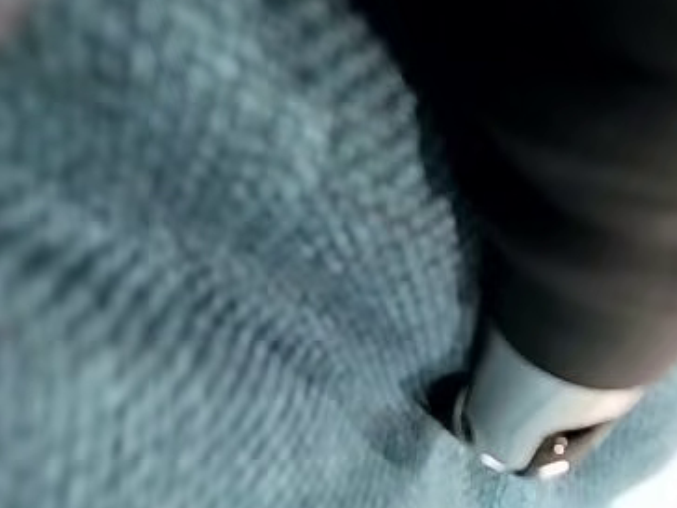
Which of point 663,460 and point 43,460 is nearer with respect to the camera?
point 43,460

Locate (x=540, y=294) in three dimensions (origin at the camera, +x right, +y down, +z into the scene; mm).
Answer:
(27, 5, 71)

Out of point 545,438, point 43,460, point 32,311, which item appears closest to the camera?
point 32,311

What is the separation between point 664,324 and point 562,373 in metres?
0.017

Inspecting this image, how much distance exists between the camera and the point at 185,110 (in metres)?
0.069

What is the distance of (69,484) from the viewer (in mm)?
65

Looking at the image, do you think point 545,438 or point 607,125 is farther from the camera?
point 545,438

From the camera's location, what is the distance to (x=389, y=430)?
88 mm

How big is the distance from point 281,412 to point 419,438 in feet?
0.078

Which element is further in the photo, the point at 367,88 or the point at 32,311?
the point at 367,88

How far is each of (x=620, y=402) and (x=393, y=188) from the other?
4.6 cm

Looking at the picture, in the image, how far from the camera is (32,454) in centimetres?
6.5

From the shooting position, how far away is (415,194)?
0.244 feet

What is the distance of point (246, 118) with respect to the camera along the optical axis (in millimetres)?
66

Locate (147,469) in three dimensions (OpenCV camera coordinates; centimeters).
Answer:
(-2.5, 2.8, 7.4)

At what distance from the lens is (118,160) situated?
7.4 centimetres

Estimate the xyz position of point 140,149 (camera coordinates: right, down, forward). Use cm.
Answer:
(-2.4, -1.3, 7.6)

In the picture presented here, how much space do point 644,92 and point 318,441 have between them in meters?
0.063

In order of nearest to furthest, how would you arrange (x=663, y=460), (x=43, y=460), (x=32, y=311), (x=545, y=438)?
1. (x=32, y=311)
2. (x=43, y=460)
3. (x=545, y=438)
4. (x=663, y=460)

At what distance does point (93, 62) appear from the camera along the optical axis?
65 mm

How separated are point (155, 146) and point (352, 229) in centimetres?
2.7

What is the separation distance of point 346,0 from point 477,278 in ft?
0.132

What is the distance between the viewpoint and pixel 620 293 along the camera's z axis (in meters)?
0.064
